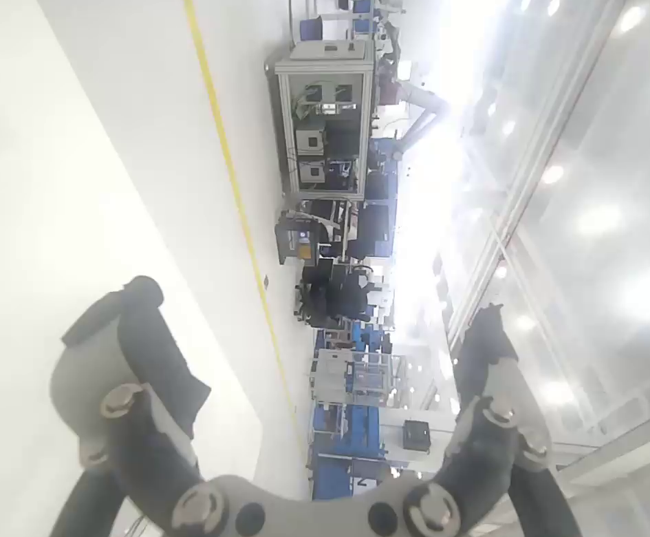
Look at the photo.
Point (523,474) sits 0.07 meters from the camera.
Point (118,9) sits 1.26 meters from the camera.
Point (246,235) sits 2.55 meters from the camera.
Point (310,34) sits 3.76 meters from the camera.
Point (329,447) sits 5.35 meters from the camera.
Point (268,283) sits 3.16 meters from the camera.
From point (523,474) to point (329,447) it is 6.22 meters.
